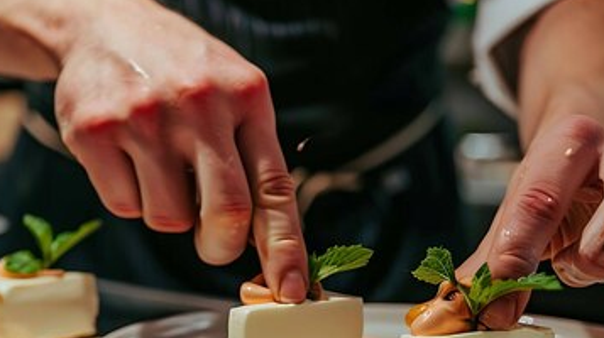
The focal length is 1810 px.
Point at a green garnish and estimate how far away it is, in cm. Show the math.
Position in the image: (481, 281)
Opposite edges: (413, 271), (559, 289)
Size in the image = √((559 - 413)² + (289 - 271)²) = 147 px
Actual size ≈ 6.9 cm
Distance = focal length × actual size / size in the image = 1810 × 6.9 / 147 = 85.0 cm
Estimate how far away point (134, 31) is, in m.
0.969
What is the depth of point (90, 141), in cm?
93.8
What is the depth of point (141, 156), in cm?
92.3
